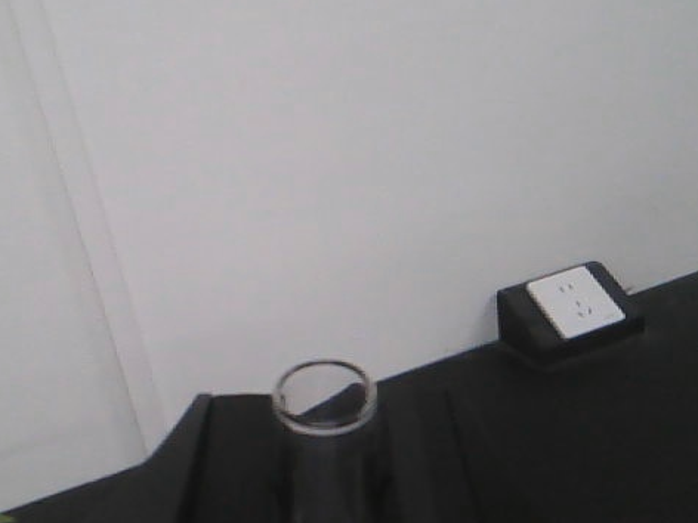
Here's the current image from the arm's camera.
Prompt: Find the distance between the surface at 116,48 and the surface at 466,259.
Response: About 453 mm

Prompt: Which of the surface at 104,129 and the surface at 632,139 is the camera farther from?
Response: The surface at 632,139

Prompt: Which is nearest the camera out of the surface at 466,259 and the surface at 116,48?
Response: The surface at 116,48

